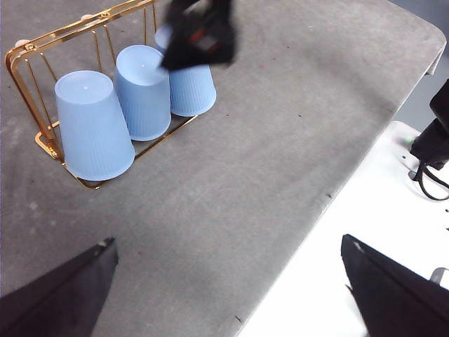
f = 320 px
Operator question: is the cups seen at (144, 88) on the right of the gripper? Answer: No.
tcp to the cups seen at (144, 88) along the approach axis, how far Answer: Looks like 26.7 centimetres.
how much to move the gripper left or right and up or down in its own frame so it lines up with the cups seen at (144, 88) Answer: It's 9.9 centimetres to the left and 2.9 centimetres up in the gripper's frame.
